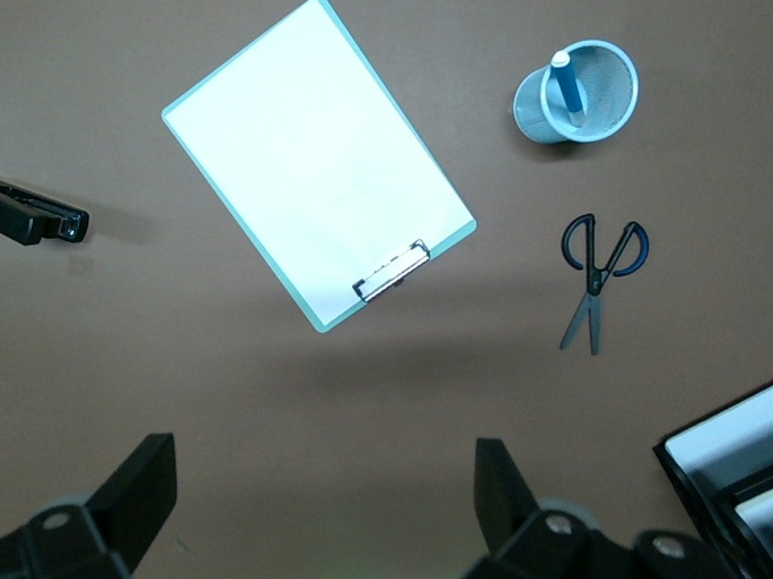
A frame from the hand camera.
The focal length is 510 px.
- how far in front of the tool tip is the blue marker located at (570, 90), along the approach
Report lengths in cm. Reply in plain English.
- Roughly 34.4 cm.
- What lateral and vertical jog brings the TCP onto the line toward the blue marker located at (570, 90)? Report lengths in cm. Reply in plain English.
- Just 21.2 cm to the right and 18.8 cm up.
